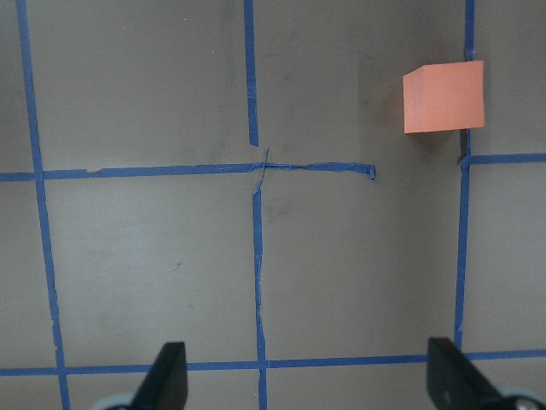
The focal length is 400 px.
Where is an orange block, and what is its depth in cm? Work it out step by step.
Location: (442, 93)
Edge pixels: (404, 99), (482, 94)
Apparent span = √((482 − 404)² + (99 − 94)²) = 78 px
Real span ≈ 7.6 cm
Distance from the camera = focal length × real span / apparent span = 400 × 7.6 / 78 = 39.0 cm
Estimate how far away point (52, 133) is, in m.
0.437
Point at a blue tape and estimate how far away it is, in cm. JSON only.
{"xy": [251, 81], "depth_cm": 43.0}
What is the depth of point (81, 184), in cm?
44.6
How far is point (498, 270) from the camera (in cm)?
46.6
